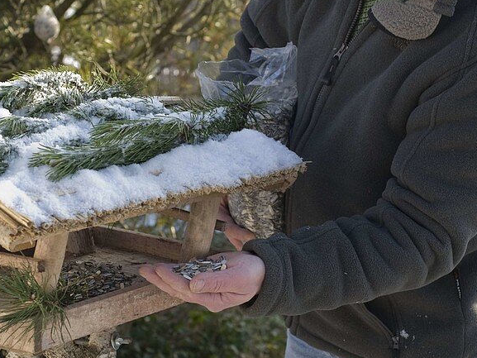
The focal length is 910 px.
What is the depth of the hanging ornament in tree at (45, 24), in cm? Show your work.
Opposite edges: (46, 5), (46, 44)
True size ≈ 12.1 cm
Apparent size = 44 − 5 = 39 px
Distance = focal length × true size ÷ apparent size = 910 × 12.1 ÷ 39 = 282.3 cm
